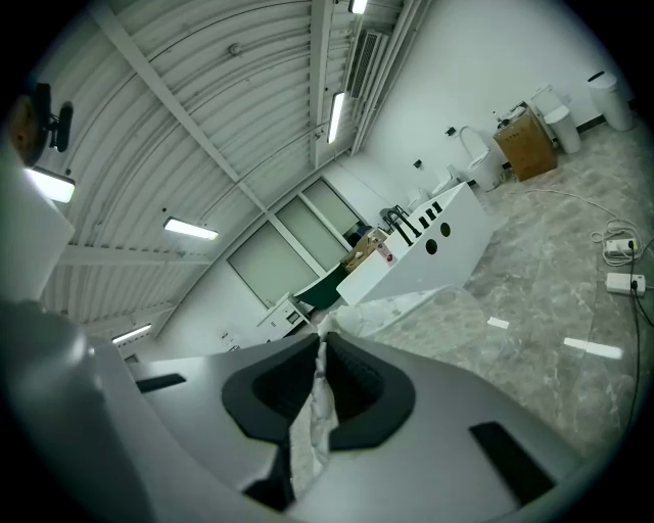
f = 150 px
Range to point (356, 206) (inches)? roughly 162.4 inches
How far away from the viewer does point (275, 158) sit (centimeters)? roughly 272.3 centimeters
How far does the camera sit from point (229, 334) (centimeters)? roughly 371.9 centimeters
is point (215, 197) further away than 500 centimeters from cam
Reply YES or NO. NO
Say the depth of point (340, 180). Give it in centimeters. roughly 413.5 centimeters
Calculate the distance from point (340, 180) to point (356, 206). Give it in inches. roughly 35.6 inches
